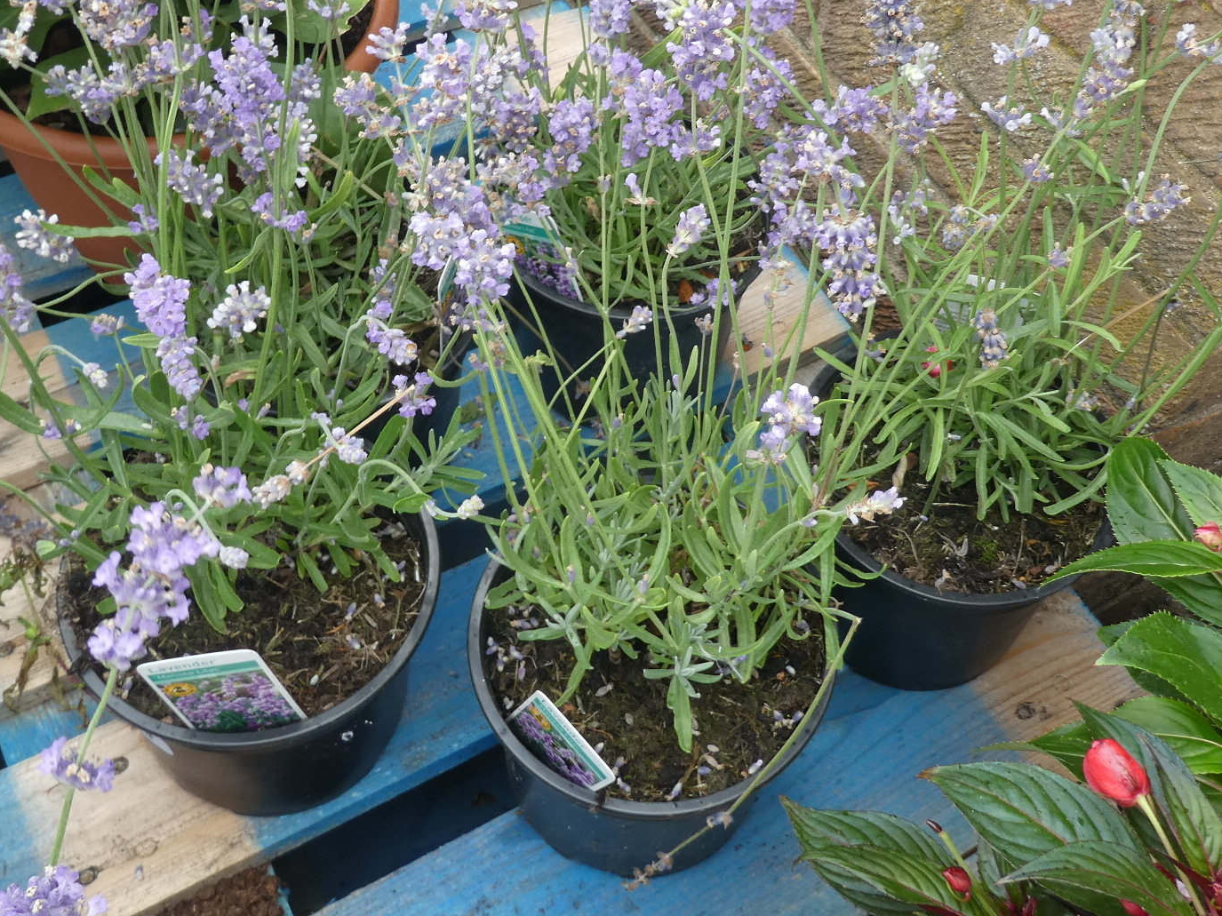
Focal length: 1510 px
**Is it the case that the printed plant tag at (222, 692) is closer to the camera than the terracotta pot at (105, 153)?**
yes

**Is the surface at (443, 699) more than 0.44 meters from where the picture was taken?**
yes

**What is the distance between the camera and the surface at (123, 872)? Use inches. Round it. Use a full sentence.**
Along the camera's viewing axis, the surface at (123, 872) is 30 inches out.

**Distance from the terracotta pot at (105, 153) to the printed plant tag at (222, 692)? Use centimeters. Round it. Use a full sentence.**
Measured point to point, the printed plant tag at (222, 692) and the terracotta pot at (105, 153) are 35 centimeters apart.

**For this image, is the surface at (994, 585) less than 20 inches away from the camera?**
no

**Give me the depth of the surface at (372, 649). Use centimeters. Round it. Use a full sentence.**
Seen from the camera, the surface at (372, 649) lies at a depth of 74 centimeters.

